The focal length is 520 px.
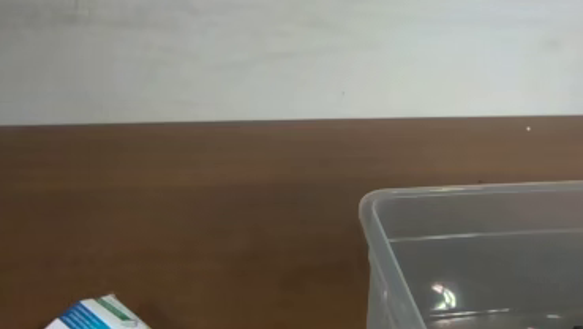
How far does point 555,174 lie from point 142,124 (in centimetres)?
46.2

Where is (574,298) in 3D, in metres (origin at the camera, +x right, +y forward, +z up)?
(0.195, 0.340, -0.092)

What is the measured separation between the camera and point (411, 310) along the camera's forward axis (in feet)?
0.706

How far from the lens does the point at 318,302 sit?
353 millimetres

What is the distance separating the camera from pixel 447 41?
1.999ft

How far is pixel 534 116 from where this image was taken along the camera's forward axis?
0.670 metres

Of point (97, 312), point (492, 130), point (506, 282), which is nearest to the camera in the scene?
point (97, 312)

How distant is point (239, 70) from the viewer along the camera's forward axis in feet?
1.957

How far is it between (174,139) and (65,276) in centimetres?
23.1

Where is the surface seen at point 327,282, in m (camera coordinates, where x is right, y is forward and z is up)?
(0.027, 0.371, -0.086)

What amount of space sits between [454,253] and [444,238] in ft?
0.049

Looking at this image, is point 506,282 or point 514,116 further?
point 514,116

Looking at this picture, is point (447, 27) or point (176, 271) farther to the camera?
point (447, 27)

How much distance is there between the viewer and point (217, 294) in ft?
1.173

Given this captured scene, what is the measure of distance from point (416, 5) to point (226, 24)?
0.710 ft

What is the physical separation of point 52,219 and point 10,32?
23.9cm

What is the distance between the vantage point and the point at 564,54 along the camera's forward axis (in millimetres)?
633

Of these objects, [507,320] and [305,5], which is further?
[305,5]

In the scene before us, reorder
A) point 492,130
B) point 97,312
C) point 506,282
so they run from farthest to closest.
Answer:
point 492,130
point 506,282
point 97,312

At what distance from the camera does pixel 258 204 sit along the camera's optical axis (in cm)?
46.0

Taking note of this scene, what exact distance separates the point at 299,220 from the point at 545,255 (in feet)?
0.652

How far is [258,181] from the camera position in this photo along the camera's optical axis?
1.633 ft

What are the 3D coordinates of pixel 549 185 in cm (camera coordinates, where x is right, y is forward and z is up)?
(15.4, 29.9, -1.3)
